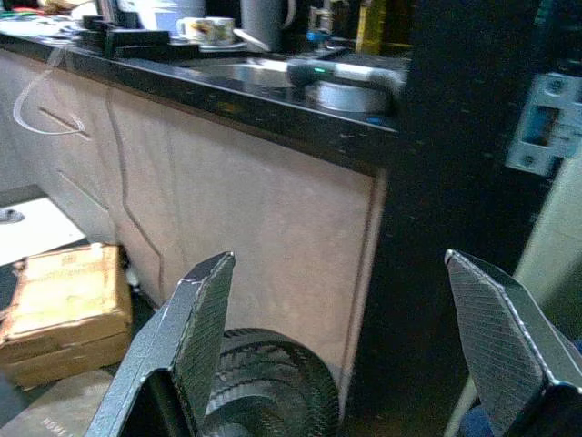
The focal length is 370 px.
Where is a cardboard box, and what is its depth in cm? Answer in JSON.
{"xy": [64, 305], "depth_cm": 97.4}
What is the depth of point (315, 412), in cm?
48.9
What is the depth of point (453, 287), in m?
0.110
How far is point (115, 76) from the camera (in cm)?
80.7
